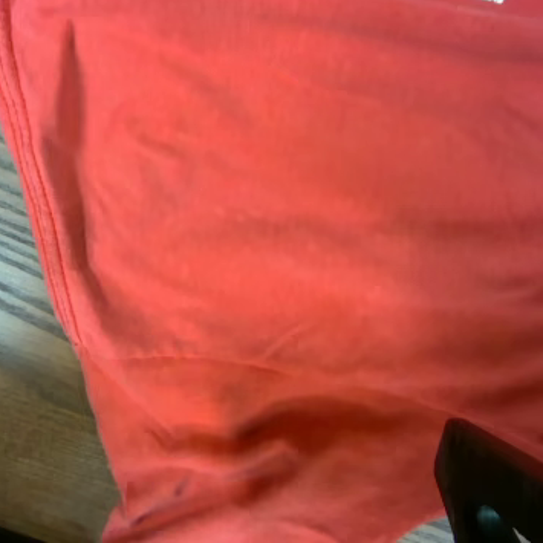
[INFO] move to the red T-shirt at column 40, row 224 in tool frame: 6.4 centimeters to the left, 0.0 centimeters up, 11.7 centimeters forward
